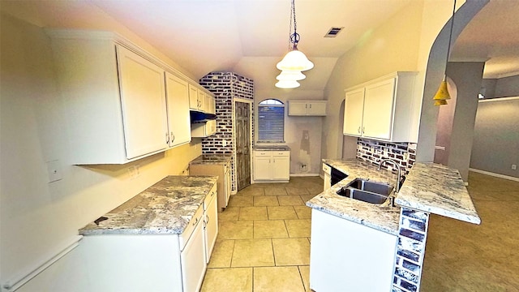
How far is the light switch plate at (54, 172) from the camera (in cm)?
122.3
